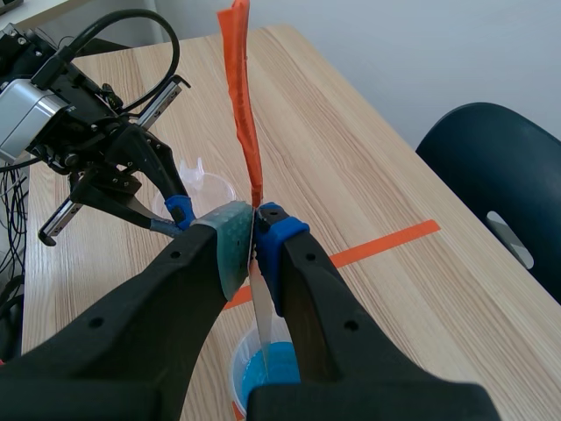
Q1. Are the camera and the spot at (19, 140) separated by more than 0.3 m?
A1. nope

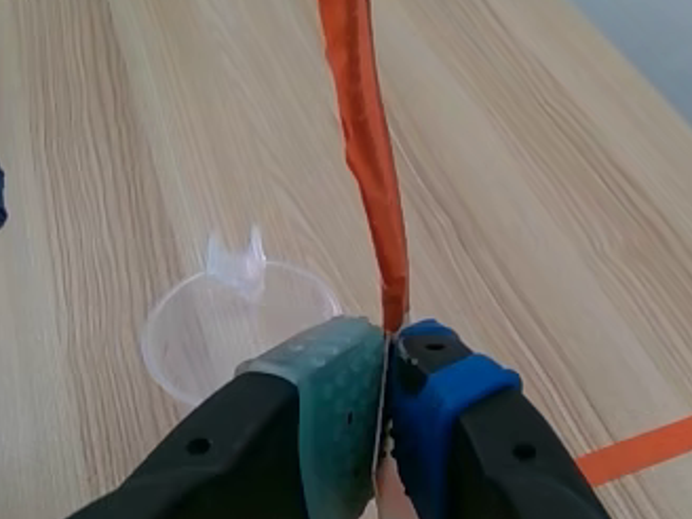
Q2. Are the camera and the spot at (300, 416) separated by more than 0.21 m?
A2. nope

